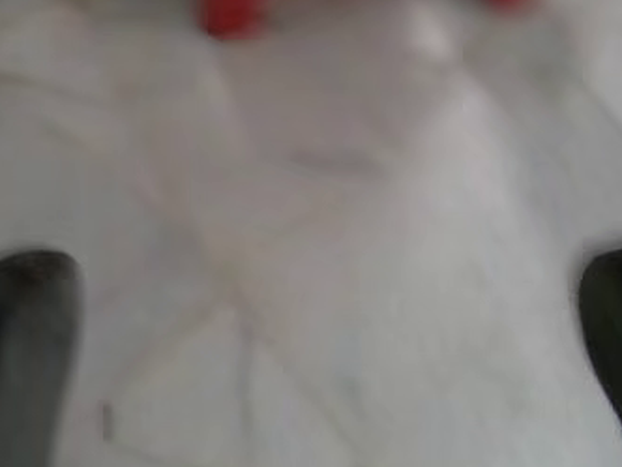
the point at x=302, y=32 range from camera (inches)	33.6
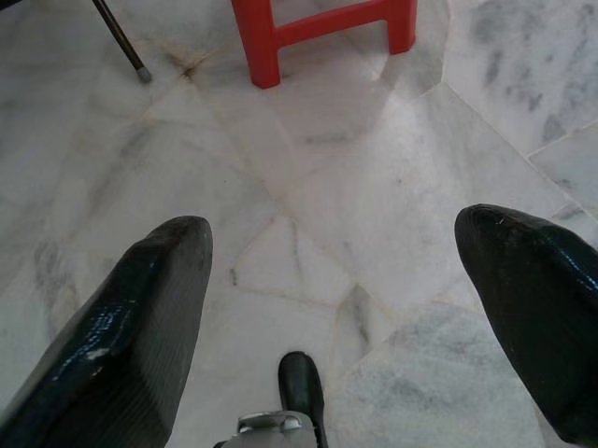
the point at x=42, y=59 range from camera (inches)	36.8
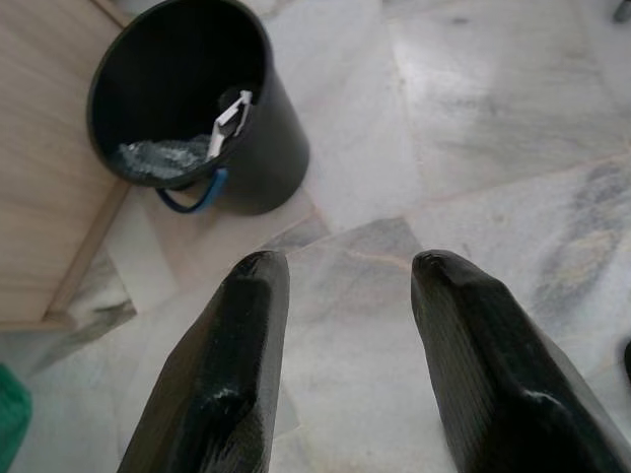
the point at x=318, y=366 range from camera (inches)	28.3
